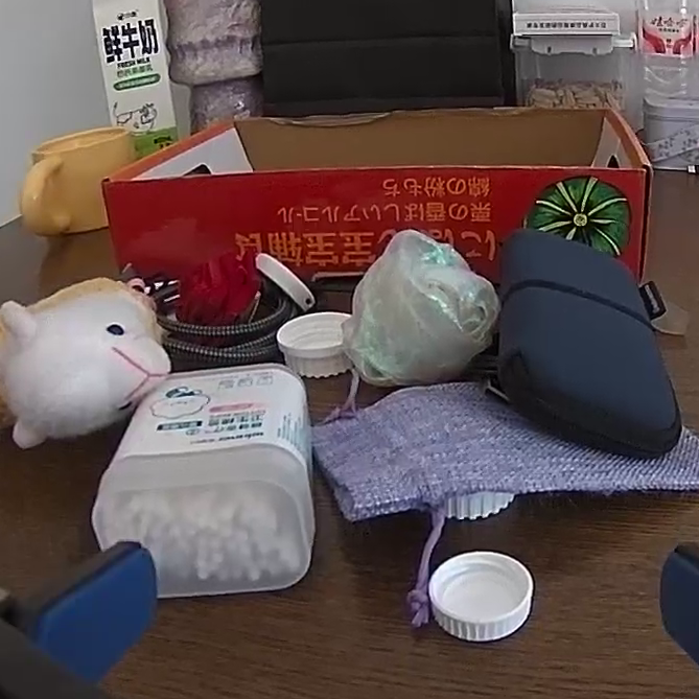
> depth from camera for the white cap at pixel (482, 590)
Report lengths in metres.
0.220 metres
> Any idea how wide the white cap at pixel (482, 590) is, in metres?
0.029 metres
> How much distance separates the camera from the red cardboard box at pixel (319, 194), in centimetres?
43.1 centimetres
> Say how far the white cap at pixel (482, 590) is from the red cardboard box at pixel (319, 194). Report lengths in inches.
10.9 inches
